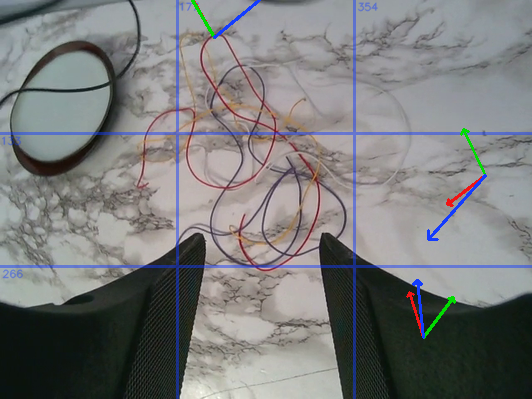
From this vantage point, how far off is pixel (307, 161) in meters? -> 0.343 meters
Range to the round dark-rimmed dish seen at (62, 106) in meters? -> 0.464 meters
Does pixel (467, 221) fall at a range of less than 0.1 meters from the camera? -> nope
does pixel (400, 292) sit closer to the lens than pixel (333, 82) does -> yep
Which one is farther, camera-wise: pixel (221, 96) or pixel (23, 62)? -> pixel (23, 62)
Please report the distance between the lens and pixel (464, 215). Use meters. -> 0.283 meters
